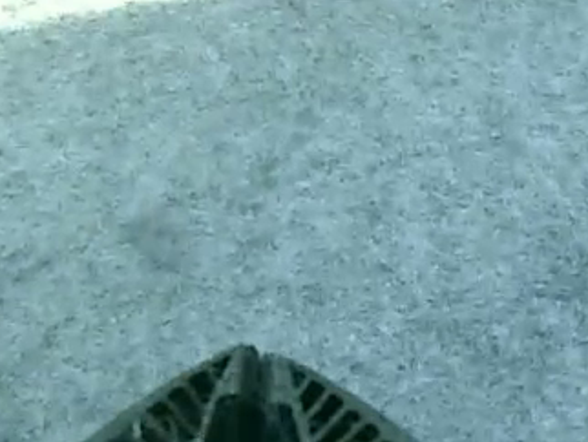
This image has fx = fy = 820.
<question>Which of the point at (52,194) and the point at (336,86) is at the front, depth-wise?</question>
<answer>That's the point at (52,194).</answer>
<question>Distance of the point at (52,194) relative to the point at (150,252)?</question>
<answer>It comes to 3.3 centimetres.</answer>
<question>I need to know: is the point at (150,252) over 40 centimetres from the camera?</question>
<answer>nope</answer>
